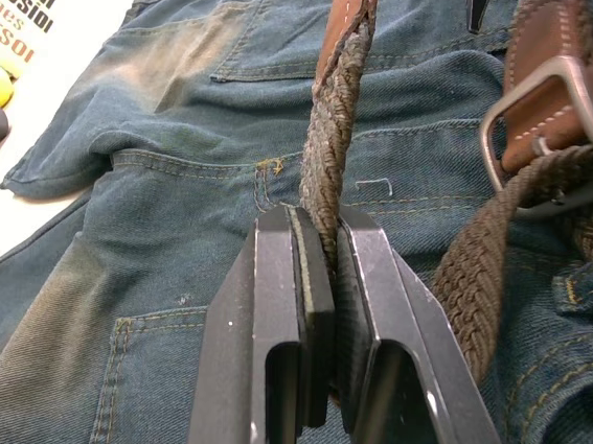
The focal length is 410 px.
point (3, 40) camera range: 21.8 in
nearer item, point (225, 253) vs the woven strap @ (336, 122): the woven strap @ (336, 122)
